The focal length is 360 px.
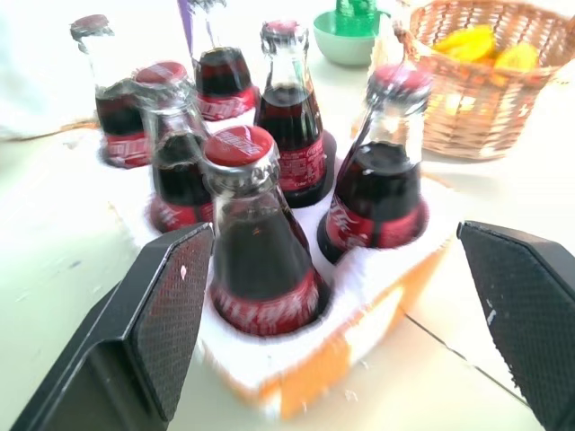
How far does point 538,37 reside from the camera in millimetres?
409

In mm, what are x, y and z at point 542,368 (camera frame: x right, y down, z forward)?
(50, 30, 68)

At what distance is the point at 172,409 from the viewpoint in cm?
7.0

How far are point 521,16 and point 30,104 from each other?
1.983 feet

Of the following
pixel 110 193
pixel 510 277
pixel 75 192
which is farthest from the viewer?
pixel 75 192

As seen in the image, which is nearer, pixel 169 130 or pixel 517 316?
pixel 517 316

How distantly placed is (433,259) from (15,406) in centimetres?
29.2

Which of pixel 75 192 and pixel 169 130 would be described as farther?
pixel 75 192

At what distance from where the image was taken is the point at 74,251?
0.33 metres

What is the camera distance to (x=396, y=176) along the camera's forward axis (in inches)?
6.99

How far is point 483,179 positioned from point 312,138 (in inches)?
9.65

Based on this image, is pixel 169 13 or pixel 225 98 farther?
pixel 169 13

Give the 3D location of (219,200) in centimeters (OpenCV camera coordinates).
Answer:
(-2.5, -0.6, 14.3)

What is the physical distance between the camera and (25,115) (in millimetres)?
432

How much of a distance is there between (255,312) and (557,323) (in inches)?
4.64

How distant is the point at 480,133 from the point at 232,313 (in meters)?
0.33

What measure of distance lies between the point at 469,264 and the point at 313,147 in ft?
0.50

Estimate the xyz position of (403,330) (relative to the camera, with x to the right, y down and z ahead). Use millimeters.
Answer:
(90, 86, 262)

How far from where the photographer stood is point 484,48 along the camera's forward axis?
428 mm

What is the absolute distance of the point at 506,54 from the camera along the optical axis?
1.314 feet

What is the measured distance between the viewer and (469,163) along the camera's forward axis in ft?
1.28

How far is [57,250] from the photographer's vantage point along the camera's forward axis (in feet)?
1.09

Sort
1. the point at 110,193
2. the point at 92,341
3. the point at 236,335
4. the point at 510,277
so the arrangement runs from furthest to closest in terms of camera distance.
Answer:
the point at 110,193 > the point at 236,335 > the point at 510,277 > the point at 92,341
